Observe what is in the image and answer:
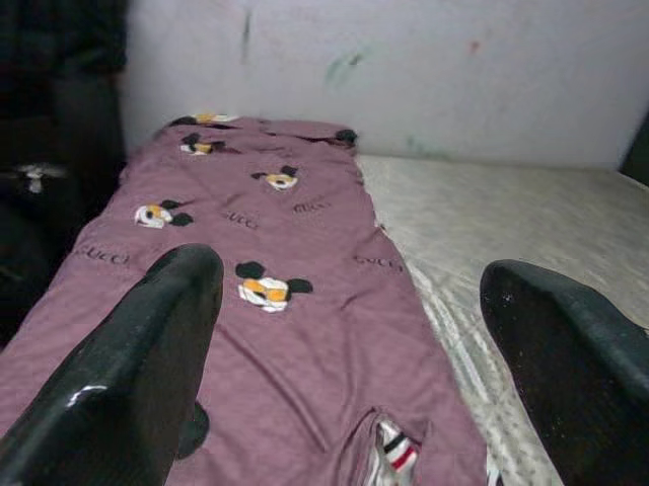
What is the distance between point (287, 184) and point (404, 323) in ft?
1.71

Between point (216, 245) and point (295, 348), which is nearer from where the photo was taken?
point (295, 348)

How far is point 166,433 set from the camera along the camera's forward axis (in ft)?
0.24

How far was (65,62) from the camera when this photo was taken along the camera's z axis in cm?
87.4

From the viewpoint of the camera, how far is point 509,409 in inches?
21.82

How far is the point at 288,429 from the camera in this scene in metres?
0.47

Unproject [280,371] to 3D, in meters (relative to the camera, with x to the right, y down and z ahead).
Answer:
(-0.060, 0.166, 0.538)

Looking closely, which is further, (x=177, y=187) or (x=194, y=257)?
(x=177, y=187)

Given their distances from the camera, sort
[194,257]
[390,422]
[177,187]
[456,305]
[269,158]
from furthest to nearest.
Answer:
[269,158] > [177,187] > [456,305] > [390,422] > [194,257]

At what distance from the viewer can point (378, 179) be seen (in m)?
1.22

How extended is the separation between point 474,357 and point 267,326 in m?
0.32

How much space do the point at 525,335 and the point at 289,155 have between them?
113.6 cm

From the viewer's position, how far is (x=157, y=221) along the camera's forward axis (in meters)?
0.83

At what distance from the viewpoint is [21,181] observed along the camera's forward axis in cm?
98.0

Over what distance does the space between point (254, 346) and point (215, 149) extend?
74.1cm

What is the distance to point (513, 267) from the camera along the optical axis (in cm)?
9.1

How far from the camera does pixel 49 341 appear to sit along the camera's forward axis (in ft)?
1.78

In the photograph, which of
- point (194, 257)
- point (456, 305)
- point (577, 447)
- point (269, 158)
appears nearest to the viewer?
point (577, 447)

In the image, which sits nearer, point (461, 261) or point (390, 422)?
point (390, 422)

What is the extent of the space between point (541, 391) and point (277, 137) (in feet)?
4.03

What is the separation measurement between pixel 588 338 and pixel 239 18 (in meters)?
1.33

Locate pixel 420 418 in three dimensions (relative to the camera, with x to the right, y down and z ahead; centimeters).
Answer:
(9.9, 18.4, 43.3)

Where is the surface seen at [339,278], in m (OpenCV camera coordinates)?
(0.022, 0.062, 0.726)
